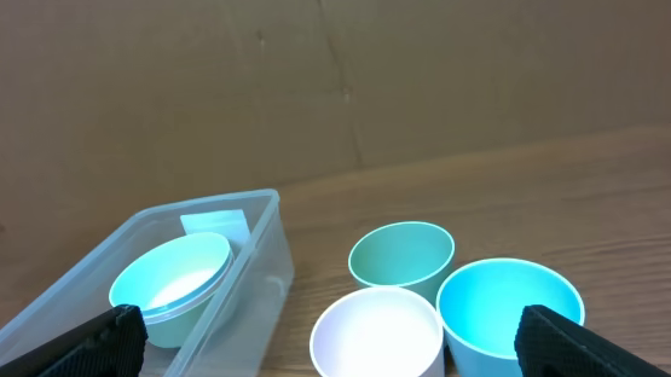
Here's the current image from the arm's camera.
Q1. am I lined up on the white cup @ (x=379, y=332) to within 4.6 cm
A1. no

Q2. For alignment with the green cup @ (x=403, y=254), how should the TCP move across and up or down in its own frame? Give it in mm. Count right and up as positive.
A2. [63, -117]

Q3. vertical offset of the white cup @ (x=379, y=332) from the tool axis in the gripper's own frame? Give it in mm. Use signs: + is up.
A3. -108

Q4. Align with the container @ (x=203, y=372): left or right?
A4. left

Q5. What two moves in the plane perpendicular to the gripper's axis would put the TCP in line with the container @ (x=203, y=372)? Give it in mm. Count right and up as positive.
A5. [-78, -142]

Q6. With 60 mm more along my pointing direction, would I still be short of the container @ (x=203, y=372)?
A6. yes

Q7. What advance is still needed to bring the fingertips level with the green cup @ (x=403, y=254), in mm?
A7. 201

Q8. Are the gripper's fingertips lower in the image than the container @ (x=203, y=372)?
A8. no

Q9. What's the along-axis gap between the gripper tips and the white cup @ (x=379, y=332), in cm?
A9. 10.6

